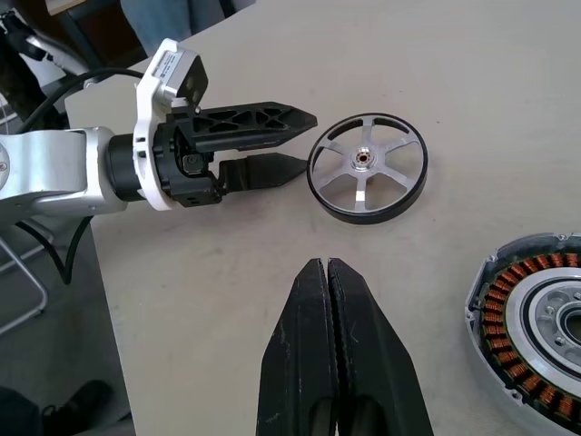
> If I drew a straight line from the rotor at pixel (367, 169) to the point at (58, 172), how long would it be?
[a] 11.6 centimeters
[b] 6.9 centimeters
[c] 19.5 centimeters
[d] 4.1 centimeters
c
> Which object lies further away from the lens, the rotor at pixel (367, 169) or the housing at pixel (536, 319)?
[a] the rotor
[b] the housing
a
> Has the point at (446, 193) got more than 37 centimeters of space between it and the camera?
[a] No
[b] Yes
a
> Estimate the camera's range to the point at (202, 159).
[a] 23.4 centimeters
[b] 14.1 centimeters
a
